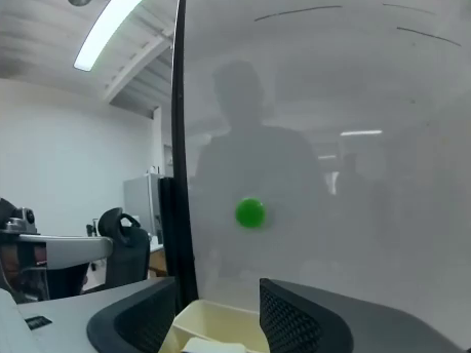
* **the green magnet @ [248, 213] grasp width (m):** 0.030
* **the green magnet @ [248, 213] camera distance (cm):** 15.1
